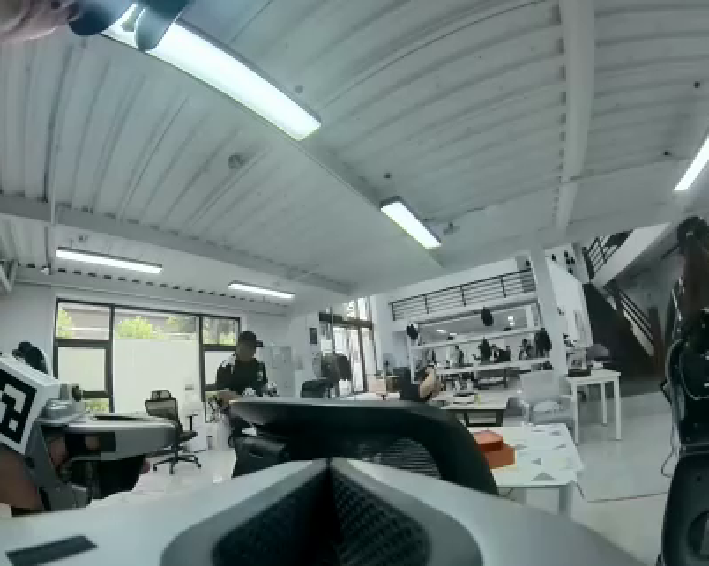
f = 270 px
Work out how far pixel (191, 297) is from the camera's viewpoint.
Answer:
14.8 feet
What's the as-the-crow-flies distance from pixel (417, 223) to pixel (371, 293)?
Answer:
8.8 feet
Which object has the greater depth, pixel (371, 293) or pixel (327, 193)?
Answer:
pixel (371, 293)
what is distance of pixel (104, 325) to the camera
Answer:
11.0 feet
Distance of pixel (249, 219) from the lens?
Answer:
9.4 feet
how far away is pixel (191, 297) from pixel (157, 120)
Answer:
12.4 feet
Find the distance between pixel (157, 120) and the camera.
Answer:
4.8 feet
